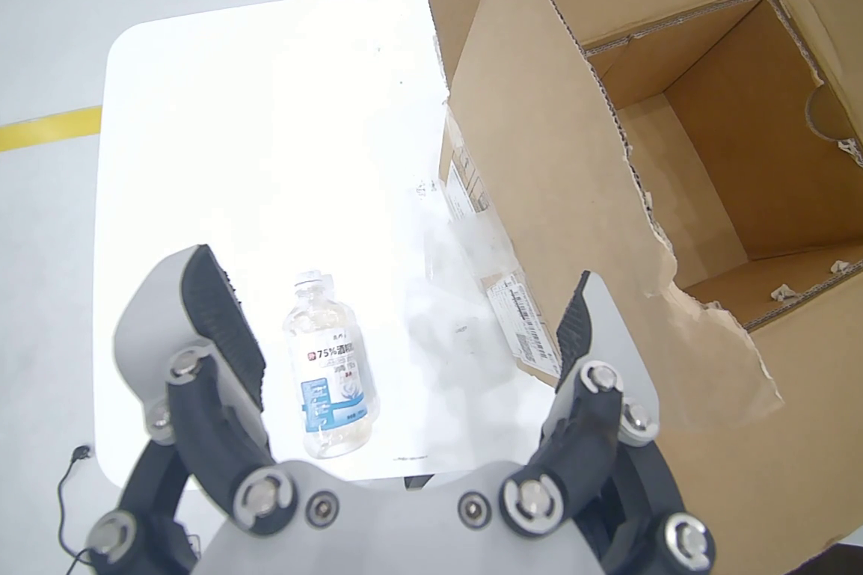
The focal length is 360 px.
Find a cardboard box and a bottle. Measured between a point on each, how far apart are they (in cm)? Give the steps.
Cardboard box: at (739, 170), depth ≈ 37.1 cm
Bottle: at (316, 329), depth ≈ 34.6 cm
Difference across the image ≈ 48.2 cm
Depth difference = 37.1 - 34.6 = 2.5 cm
Distance = sqrt(difference across the image^2 + depth difference^2) = sqrt(48.2^2 + 2.5^2) = 48.3 cm
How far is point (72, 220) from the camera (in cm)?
109.4
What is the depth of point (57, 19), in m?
1.210
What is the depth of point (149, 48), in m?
0.466
